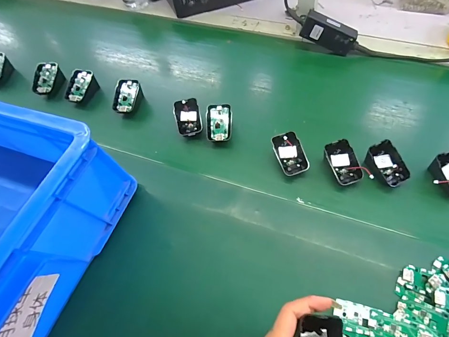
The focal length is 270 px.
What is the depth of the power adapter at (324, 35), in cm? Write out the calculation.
Opposite edges: (303, 22), (354, 46)
Physical span: about 12.0 cm
Span in the image = sqrt((354 - 303)^2 + (46 - 22)^2) = 56 px
Depth = focal length * physical span / span in the image = 270 * 12.0 / 56 = 57.9 cm
